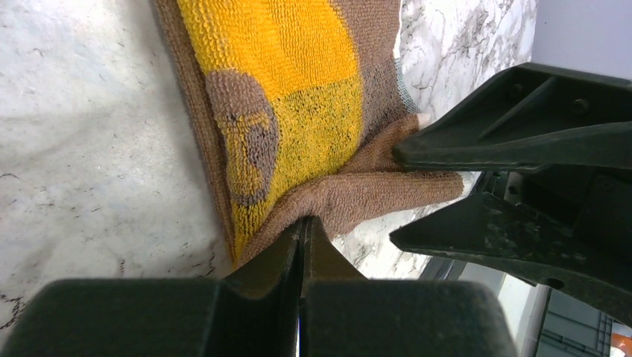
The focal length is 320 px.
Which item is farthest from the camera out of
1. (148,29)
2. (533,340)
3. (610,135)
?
(533,340)

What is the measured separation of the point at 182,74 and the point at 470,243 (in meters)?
0.155

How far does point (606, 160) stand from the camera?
12.0 cm

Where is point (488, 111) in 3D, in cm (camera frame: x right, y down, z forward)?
(8.5, -3.6, 16.1)

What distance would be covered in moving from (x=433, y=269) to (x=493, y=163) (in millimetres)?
253

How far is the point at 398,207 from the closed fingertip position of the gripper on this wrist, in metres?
0.046

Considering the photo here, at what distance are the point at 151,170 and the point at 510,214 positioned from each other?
181mm

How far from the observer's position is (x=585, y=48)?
0.555 meters

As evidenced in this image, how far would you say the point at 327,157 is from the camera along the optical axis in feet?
0.487

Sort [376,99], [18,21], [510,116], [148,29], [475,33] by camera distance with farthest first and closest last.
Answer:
[475,33] > [376,99] > [510,116] > [148,29] > [18,21]

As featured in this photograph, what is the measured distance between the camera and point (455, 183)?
156mm

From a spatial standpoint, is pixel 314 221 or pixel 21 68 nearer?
pixel 21 68

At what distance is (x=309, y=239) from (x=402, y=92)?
0.411 feet

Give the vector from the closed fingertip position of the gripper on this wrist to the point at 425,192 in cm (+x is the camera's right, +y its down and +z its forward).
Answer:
(5.8, -1.4, 0.3)

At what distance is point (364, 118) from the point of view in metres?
0.164

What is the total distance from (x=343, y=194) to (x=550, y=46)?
2.135 ft

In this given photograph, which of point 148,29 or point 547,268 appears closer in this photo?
point 148,29

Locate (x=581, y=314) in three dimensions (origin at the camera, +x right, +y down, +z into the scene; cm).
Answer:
(170.8, 86.2, 207.8)

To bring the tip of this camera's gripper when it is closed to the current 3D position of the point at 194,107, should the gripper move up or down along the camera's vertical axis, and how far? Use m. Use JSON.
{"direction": "up", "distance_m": 0.042}

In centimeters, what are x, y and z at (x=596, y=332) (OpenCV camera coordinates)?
(172.4, 93.0, 198.9)

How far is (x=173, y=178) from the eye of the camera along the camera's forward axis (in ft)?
0.350

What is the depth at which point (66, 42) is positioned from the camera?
0.257ft

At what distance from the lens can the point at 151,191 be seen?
0.102 metres

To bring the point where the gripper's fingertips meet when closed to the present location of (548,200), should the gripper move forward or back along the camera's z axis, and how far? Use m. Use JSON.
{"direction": "forward", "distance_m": 0.032}

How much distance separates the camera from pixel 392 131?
16.9 cm

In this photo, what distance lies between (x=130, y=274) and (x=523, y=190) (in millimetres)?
204

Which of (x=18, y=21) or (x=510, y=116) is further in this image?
(x=510, y=116)
